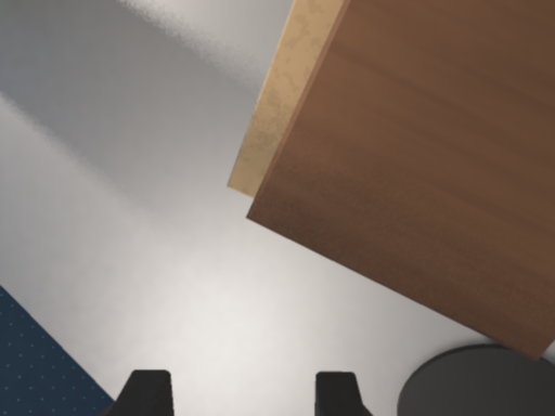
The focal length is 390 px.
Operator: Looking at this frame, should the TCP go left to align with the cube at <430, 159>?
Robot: no
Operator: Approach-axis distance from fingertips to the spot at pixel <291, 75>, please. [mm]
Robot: around 34 millimeters
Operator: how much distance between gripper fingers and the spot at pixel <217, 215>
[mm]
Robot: around 132 millimeters
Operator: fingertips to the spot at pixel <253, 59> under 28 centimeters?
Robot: yes
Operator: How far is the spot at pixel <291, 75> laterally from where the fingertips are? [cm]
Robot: 1.1 centimeters right
